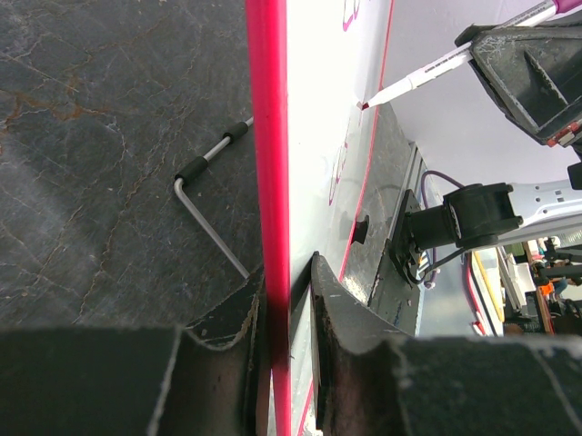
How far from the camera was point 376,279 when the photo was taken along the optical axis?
447 millimetres

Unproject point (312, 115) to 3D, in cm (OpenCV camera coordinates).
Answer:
(0.5, -3.1, 10.7)

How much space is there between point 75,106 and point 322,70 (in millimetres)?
152

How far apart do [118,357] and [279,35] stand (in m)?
0.054

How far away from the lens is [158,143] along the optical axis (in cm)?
23.0

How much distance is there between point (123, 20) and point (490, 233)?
472mm

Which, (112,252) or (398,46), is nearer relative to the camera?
(112,252)

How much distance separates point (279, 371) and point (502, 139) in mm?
800

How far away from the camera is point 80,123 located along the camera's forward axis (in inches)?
7.51

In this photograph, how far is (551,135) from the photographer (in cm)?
23.5

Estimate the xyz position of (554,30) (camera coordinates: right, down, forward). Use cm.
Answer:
(15.5, -11.3, 21.2)

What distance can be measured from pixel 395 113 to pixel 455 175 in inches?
8.35

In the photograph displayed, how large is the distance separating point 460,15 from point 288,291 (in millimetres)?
729

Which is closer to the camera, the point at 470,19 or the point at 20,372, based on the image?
the point at 20,372

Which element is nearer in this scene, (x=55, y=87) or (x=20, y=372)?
(x=20, y=372)

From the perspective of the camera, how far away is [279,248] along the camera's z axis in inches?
3.51

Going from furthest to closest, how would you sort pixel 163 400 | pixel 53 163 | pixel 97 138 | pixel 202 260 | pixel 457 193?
pixel 457 193
pixel 202 260
pixel 97 138
pixel 53 163
pixel 163 400

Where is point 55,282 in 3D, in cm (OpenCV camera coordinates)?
(-11.0, 2.9, 16.2)

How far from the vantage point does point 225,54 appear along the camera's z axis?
1.031ft

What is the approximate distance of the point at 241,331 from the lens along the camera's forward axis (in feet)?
0.241

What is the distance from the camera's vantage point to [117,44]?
0.734 ft

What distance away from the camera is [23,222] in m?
0.158

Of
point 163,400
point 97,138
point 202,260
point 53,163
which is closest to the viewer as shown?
point 163,400
